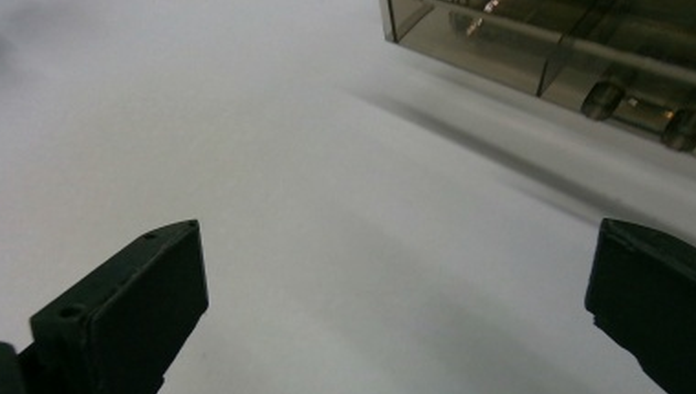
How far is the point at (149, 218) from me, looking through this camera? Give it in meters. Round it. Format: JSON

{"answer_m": 0.20}

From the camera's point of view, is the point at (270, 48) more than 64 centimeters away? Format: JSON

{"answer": false}

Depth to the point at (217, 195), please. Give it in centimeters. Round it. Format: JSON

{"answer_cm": 20}

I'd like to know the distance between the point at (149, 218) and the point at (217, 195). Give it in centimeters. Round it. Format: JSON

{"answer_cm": 4}

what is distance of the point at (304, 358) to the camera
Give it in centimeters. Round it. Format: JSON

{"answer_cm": 15}

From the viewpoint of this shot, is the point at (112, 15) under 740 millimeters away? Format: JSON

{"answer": true}

